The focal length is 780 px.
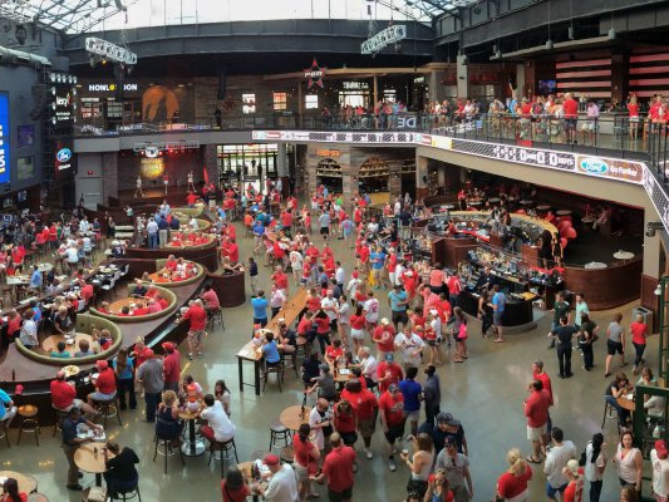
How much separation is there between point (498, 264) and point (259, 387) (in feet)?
29.1

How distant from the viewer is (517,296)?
59.1ft

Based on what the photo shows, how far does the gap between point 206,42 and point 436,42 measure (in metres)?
11.4

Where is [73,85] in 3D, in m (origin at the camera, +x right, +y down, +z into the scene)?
(-11.54, -7.30, 33.98)

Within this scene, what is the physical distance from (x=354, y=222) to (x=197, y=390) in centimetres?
1872

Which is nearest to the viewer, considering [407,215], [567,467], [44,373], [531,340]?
[567,467]

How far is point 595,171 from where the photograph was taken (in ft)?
58.2

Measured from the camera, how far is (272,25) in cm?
3717

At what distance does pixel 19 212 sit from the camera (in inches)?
1258

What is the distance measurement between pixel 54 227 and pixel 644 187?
20201mm

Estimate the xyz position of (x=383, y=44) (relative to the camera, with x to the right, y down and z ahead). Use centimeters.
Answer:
(189, -799, 3013)

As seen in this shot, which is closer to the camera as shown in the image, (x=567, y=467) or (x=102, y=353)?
(x=567, y=467)

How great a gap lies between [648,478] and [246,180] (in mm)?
36235

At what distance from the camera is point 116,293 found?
21.3 meters

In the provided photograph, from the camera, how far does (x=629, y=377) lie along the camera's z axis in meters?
14.6

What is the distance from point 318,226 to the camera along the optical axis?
3206 centimetres

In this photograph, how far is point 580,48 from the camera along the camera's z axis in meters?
29.1

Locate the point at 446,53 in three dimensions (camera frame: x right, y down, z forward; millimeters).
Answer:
(5668, -10044, 39679)

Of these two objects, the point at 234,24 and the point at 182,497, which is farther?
the point at 234,24

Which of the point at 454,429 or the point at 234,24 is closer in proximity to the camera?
the point at 454,429

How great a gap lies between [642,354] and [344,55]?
2836 cm

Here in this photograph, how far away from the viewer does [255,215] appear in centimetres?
3066

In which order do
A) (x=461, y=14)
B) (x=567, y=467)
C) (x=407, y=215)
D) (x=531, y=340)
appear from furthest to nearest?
(x=461, y=14) → (x=407, y=215) → (x=531, y=340) → (x=567, y=467)
